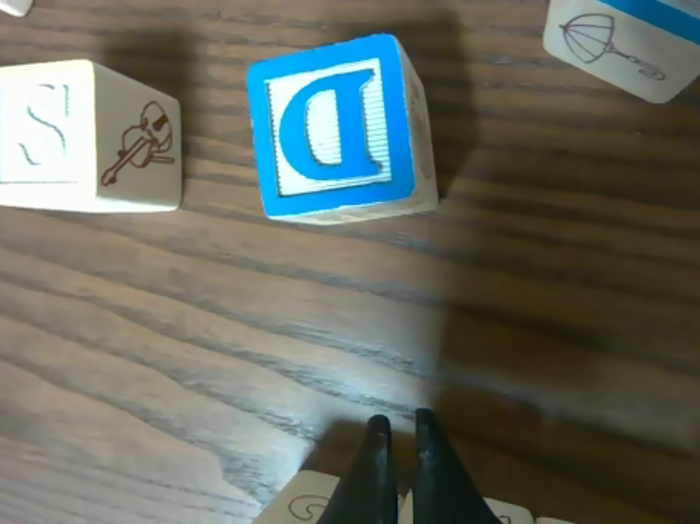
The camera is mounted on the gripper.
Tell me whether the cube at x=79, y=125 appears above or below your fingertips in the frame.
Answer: Above.
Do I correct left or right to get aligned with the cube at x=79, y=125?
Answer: Left.
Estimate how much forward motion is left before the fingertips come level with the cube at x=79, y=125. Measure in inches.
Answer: Approx. 1.4 in.
